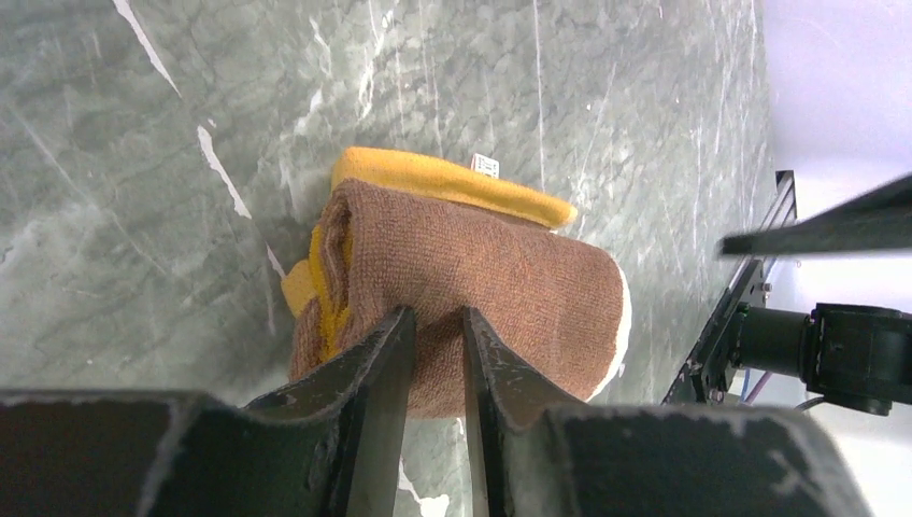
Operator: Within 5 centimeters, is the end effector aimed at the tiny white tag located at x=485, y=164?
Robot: Yes
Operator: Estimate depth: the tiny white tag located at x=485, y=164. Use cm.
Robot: 22.3
